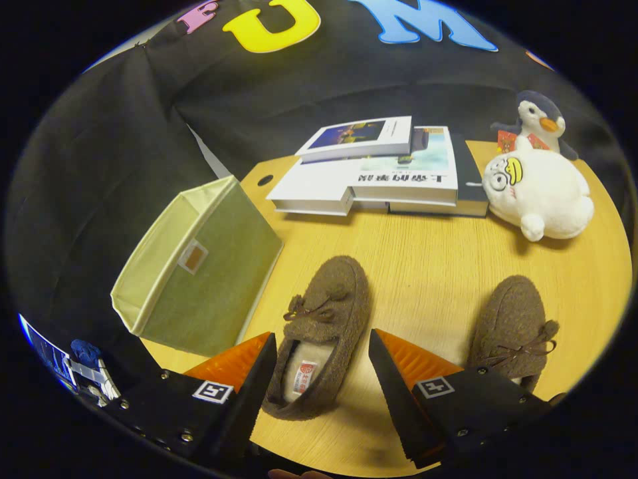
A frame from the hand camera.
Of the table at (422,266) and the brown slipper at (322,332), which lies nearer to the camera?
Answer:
brown slipper
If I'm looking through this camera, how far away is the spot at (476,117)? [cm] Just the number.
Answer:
37.6
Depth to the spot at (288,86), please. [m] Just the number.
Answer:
0.522
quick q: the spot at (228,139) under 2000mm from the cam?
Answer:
yes
